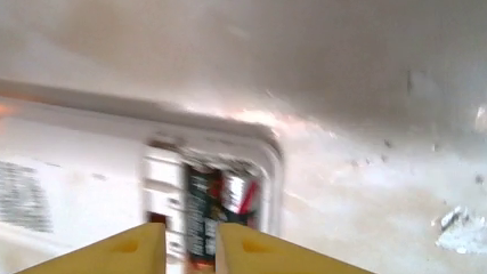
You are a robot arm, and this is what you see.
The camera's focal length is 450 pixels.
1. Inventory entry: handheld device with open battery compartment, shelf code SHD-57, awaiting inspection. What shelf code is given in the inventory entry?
SHD-57
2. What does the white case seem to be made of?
The white case seems to be made of plastic.
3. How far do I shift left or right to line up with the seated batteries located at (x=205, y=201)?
From here, 0.4 cm to the right.
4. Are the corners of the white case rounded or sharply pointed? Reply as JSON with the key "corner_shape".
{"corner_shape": "rounded"}
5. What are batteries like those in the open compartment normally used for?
Powering small electronic devices
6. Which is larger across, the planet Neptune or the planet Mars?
Neptune is much larger across than Mars.
